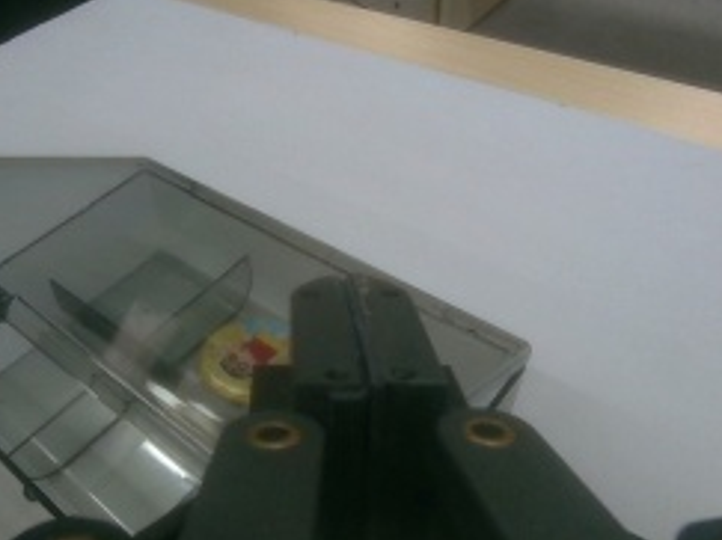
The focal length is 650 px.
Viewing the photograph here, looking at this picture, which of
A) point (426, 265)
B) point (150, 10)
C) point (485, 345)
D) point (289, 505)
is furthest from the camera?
point (150, 10)

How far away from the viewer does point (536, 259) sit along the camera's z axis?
11.85 inches

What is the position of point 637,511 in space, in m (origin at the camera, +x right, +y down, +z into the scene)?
(0.088, 0.078, 0.217)

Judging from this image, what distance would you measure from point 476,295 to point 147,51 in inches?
12.44

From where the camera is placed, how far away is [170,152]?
365 mm

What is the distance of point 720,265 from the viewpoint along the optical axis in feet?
0.977

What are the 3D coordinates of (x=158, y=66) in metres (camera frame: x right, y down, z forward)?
(-0.141, -0.142, 0.439)

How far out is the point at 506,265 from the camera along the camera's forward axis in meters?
0.298

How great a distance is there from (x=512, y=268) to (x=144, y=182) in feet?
0.544

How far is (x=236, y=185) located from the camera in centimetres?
34.3

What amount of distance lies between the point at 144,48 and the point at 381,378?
45.4 cm

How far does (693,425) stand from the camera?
0.788 ft

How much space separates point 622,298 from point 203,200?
18.0 cm

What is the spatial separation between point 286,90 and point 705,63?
170.0cm

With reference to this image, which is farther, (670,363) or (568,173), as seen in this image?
(568,173)

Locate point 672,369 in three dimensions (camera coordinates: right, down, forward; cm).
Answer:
(11.7, 3.8, 25.8)

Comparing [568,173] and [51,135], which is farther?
[51,135]

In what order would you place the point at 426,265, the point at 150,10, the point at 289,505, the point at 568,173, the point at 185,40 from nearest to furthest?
the point at 289,505 → the point at 426,265 → the point at 568,173 → the point at 185,40 → the point at 150,10

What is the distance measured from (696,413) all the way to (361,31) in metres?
0.383

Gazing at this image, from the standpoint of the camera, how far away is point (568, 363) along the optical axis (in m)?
0.259

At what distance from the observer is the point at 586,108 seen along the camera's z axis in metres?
0.429

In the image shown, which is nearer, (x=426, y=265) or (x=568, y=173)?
(x=426, y=265)

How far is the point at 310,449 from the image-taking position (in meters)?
0.063
